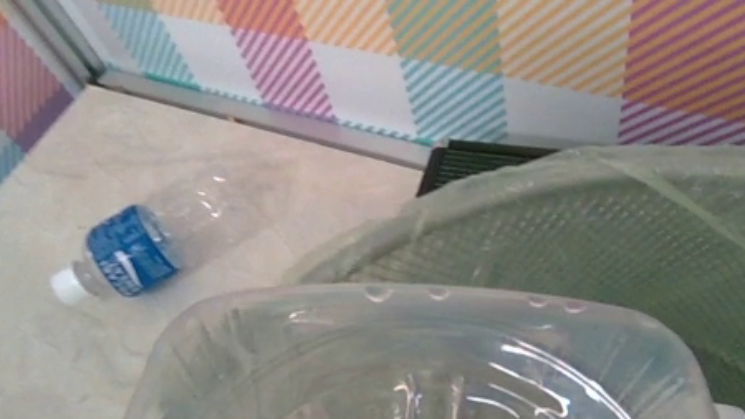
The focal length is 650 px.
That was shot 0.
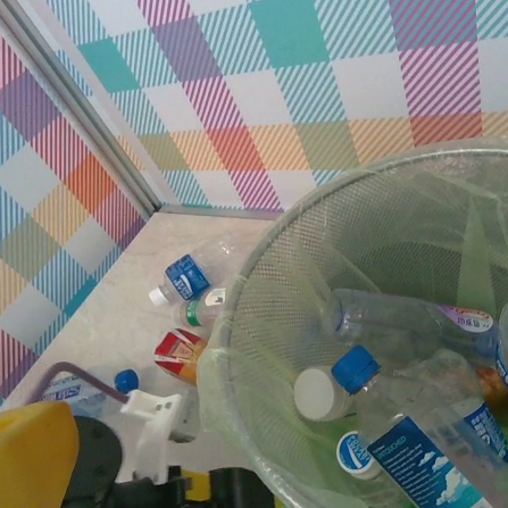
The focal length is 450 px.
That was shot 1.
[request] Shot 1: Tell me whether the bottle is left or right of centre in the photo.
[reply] right
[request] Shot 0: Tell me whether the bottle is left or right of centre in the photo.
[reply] left
